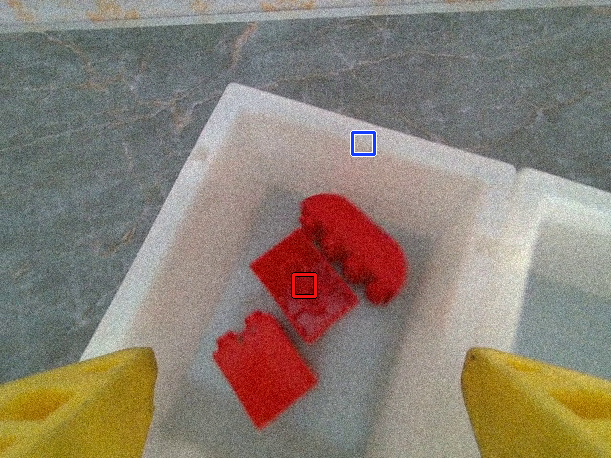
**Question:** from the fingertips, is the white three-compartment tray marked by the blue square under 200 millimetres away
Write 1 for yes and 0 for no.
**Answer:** 1

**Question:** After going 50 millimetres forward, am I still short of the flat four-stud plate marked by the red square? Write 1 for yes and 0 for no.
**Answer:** 1

